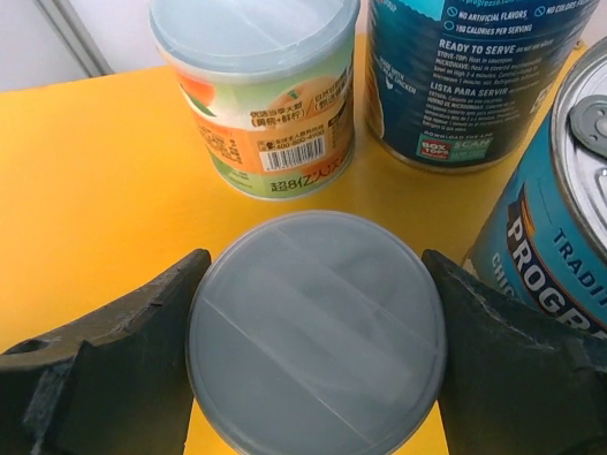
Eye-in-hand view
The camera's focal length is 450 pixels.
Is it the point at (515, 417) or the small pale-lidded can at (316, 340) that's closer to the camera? point at (515, 417)
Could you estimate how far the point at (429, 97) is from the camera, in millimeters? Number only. 172
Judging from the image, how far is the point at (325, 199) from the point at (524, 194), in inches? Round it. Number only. 5
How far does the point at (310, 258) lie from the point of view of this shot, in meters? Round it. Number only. 0.12
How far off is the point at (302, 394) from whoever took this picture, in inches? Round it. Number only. 4
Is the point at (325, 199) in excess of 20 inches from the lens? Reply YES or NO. NO
